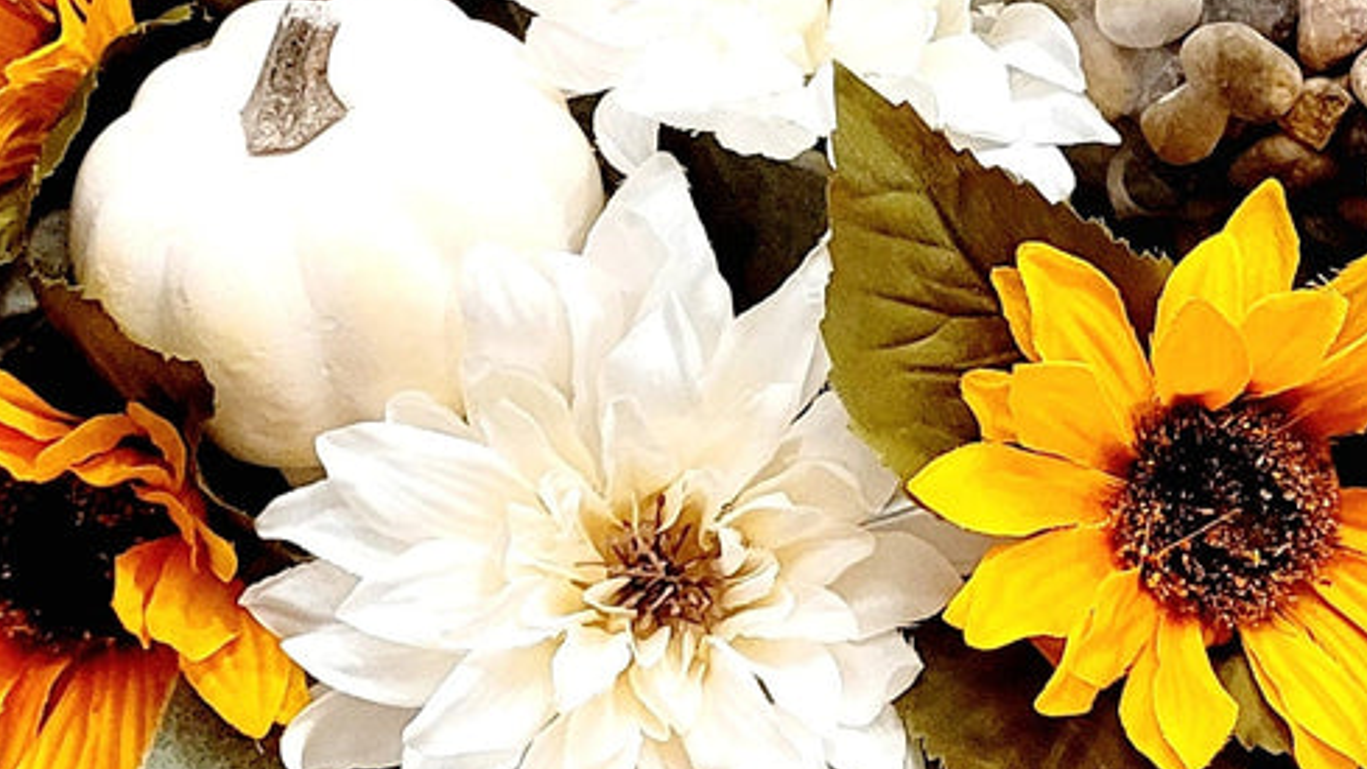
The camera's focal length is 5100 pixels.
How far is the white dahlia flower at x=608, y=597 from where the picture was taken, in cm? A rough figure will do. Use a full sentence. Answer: Measured from the camera, the white dahlia flower at x=608, y=597 is 90 centimetres away.
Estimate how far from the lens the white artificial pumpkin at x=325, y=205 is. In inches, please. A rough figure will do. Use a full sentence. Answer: The white artificial pumpkin at x=325, y=205 lies at roughly 35 inches from the camera.
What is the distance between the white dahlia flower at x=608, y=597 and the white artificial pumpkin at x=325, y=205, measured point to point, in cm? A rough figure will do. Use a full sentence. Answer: Taking depth into account, the white dahlia flower at x=608, y=597 and the white artificial pumpkin at x=325, y=205 are 9 centimetres apart.
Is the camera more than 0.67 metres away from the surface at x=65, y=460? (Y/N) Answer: Y
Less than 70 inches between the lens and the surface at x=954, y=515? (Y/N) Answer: Y
